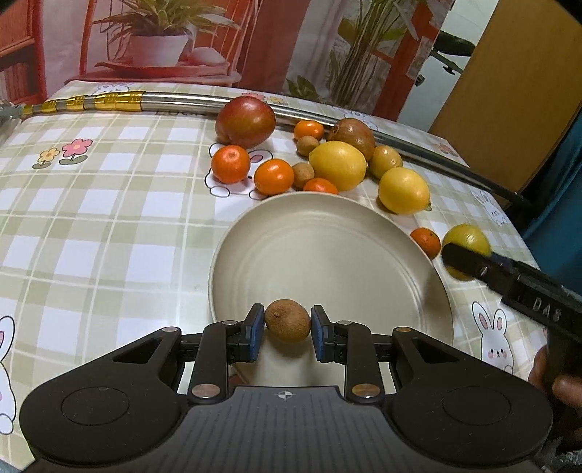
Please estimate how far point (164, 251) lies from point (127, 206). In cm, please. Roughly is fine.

~6 cm.

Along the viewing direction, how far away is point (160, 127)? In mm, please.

~291 mm.

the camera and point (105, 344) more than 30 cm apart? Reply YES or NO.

NO.

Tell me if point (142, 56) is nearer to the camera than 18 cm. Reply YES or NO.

NO.

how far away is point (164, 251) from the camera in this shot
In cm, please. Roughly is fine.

~19 cm.

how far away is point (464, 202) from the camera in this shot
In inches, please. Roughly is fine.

~15 in.

